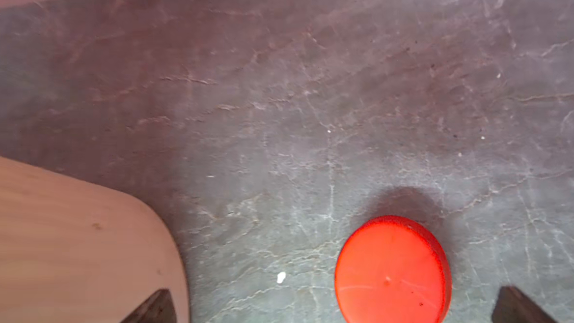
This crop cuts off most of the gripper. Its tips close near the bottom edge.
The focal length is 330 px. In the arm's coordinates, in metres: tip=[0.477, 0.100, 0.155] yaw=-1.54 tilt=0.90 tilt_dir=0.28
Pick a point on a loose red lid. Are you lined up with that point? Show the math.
Loose red lid: at (392, 283)
Where the gripper would land if lowered vertically: (387, 294)
Error right in the picture ≈ 0.003 m
Error up in the picture ≈ 0.006 m
Picture right, in the arm's axes = (cos(yaw), sin(yaw)) = (cos(-1.54), sin(-1.54)) = (0.031, -1.000)
Picture up, in the arm's axes = (-sin(yaw), cos(yaw)) = (1.000, 0.031)
Move = error right × picture right + error up × picture up = 0.003 × (0.031, -1.000) + 0.006 × (1.000, 0.031) = (0.006, -0.003) m
Target = tip + move = (0.477, 0.100) + (0.006, -0.003) = (0.483, 0.097) m
Length of the move = √(0.006² + (-0.003)²) = 0.007 m
Lined up (within 0.02 m)? 0.007 < 0.02, so yes
